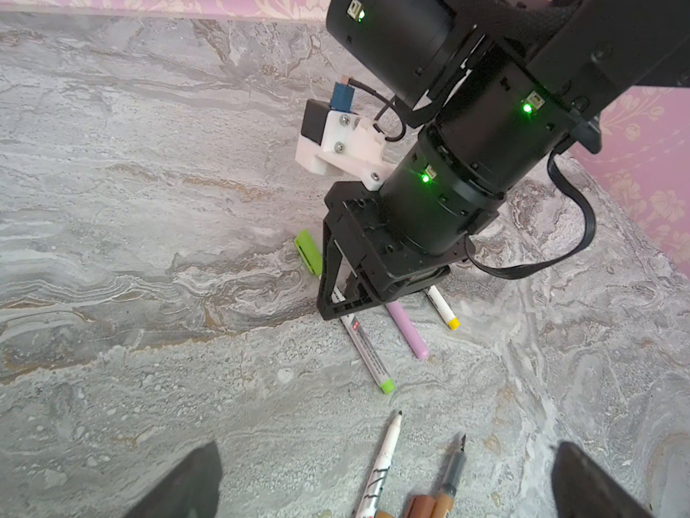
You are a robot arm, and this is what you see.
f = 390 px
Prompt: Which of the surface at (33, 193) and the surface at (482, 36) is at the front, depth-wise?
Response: The surface at (482, 36) is in front.

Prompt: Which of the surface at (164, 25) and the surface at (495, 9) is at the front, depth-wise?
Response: The surface at (495, 9) is in front.

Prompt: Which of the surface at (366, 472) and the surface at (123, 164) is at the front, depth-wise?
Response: The surface at (366, 472) is in front.

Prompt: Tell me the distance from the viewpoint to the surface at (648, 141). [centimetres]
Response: It's 56.0 centimetres away.

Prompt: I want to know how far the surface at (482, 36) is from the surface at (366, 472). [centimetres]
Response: Around 24.7 centimetres.

